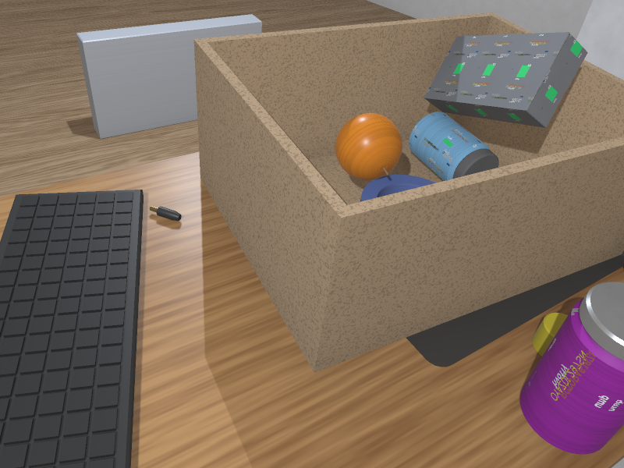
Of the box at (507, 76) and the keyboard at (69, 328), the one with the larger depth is the box.
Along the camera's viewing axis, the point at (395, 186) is 58.7 cm out.
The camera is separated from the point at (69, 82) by 257.4 cm.
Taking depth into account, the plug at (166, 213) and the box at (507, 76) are 39.4 cm apart.
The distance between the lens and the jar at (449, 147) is 64.2 cm.
